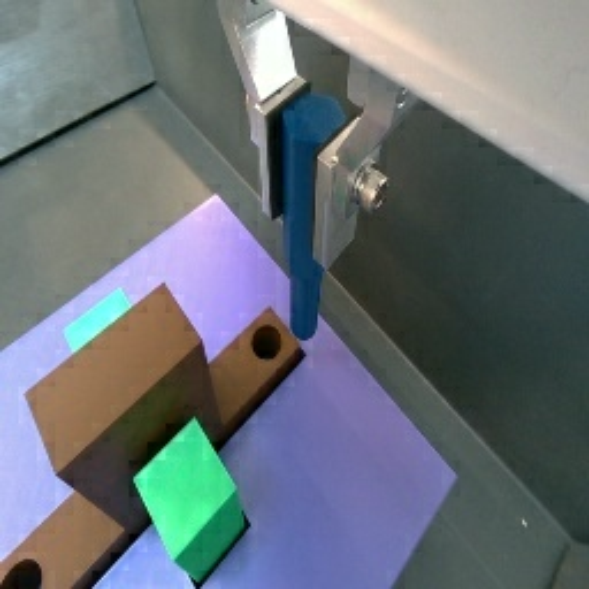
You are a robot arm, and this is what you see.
Who is nearer to the camera, the surface at (479, 79) or the surface at (194, 523)?
=> The surface at (479, 79).
Who is nearer to the camera, the surface at (159, 24) or the surface at (366, 316)?
=> The surface at (366, 316).
Who is nearer to the camera, the surface at (348, 297) or the surface at (343, 548)?
=> The surface at (343, 548).
How far is the surface at (281, 233) from where the picture was taken (centimetres)?
=> Around 35.5 centimetres.
Q: distance between the surface at (348, 297) and the surface at (194, 523) (centimetres)?
=> Around 21.3 centimetres.
What's the distance between the surface at (281, 233) and the surface at (479, 79) (centimetres)?
=> Around 29.6 centimetres.
